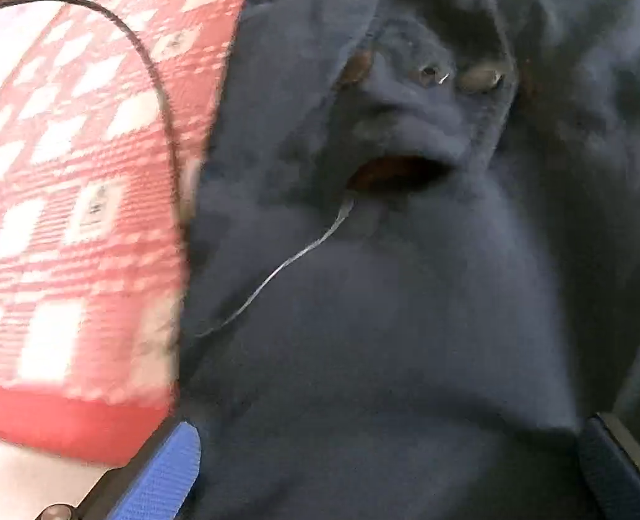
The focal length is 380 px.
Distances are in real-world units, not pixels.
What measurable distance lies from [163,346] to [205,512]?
58 mm

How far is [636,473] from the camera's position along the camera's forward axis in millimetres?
56

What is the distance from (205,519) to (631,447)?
0.385 feet

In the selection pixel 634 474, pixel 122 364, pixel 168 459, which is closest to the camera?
pixel 634 474

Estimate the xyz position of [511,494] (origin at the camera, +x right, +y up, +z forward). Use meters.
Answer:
(0.048, -0.062, 0.082)

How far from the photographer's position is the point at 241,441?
0.105m

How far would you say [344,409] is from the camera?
0.103 metres

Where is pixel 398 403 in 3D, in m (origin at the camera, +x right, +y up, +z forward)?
(0.020, -0.038, 0.100)

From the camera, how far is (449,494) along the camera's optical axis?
0.087 metres

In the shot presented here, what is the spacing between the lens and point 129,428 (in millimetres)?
119

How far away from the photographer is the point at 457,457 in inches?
3.61

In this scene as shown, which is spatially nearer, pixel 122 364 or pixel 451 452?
pixel 451 452

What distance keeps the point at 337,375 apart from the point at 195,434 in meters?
0.046

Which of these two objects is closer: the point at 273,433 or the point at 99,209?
the point at 273,433

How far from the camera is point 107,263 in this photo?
0.500 feet

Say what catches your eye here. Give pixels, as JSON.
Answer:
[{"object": "jacket", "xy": [450, 265]}]

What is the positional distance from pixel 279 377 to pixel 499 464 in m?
0.066

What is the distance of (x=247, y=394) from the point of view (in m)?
0.110
